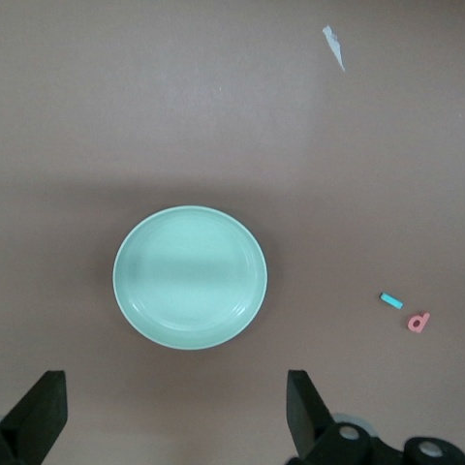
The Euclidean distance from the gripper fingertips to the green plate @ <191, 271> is 0.34 meters.
